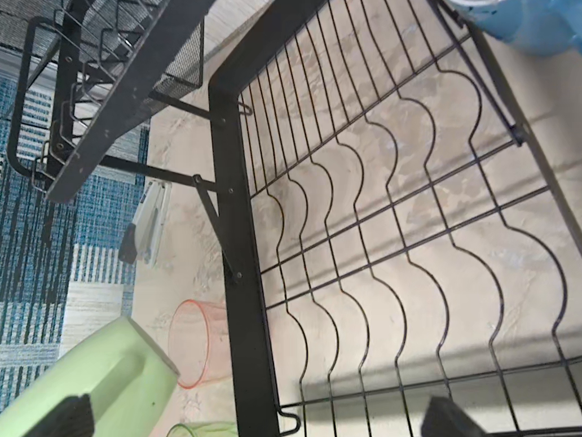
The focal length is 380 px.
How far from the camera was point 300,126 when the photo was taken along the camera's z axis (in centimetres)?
44.8

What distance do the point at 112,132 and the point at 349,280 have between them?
9.58 inches

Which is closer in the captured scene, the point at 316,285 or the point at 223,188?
the point at 316,285

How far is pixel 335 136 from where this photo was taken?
0.400 m

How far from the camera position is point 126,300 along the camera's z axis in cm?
79.3

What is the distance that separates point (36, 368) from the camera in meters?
0.670

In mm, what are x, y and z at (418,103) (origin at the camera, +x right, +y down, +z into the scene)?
(106, -91, 328)

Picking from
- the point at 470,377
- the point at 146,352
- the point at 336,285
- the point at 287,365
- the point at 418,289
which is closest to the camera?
the point at 146,352

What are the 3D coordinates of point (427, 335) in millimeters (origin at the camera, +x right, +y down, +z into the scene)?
(104, 84, 312)

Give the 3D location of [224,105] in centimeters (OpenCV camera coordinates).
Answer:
(-9.1, -14.0, 49.5)

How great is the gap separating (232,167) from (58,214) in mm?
476

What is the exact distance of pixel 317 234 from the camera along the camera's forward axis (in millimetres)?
407

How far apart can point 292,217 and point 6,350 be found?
59.3cm

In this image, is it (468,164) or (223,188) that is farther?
(223,188)

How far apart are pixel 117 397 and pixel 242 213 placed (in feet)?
0.792

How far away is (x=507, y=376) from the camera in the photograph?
271mm

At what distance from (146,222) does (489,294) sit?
0.559m

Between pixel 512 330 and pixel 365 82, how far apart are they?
23.6 cm

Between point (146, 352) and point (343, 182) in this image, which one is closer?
point (146, 352)

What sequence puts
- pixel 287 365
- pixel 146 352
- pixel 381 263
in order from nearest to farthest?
pixel 146 352
pixel 381 263
pixel 287 365

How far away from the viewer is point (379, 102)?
0.364 metres

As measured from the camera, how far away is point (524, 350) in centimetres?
26.7

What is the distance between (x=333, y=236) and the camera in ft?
1.273
